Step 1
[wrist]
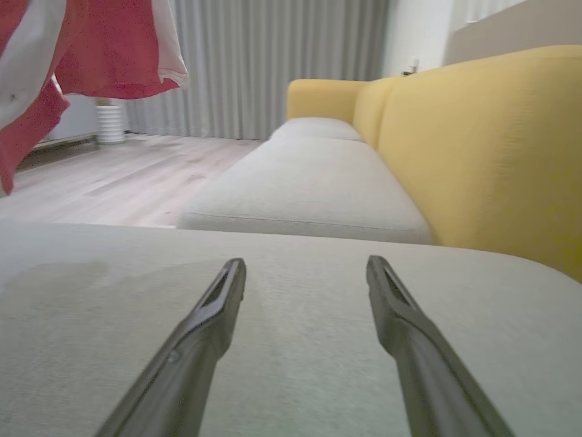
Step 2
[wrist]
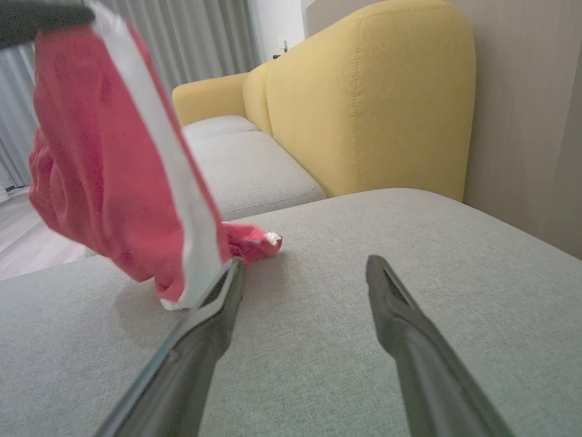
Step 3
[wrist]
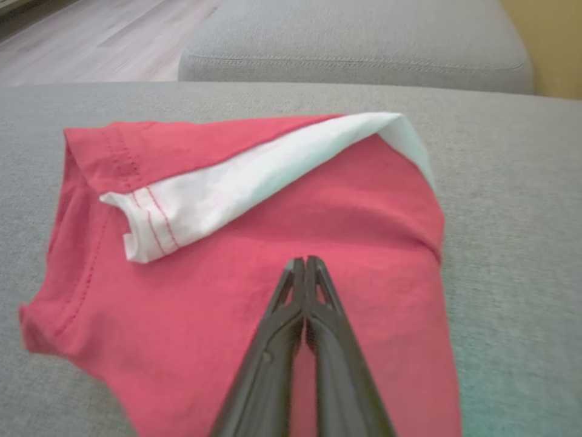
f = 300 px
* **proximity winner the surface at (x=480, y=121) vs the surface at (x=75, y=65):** The surface at (x=480, y=121)
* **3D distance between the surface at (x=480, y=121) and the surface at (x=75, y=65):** 1721mm
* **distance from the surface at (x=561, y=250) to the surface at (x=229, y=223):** 173mm
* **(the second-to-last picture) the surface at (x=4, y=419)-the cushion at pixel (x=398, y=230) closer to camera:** The surface at (x=4, y=419)
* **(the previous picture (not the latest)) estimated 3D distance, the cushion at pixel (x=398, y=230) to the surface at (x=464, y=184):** 482mm
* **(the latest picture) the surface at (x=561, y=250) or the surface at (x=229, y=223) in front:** The surface at (x=229, y=223)
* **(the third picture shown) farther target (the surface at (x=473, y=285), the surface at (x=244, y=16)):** The surface at (x=244, y=16)
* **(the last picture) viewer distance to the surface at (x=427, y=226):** 130mm
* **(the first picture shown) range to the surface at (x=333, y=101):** 2708mm
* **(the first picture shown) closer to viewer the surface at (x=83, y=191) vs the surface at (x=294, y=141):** The surface at (x=294, y=141)
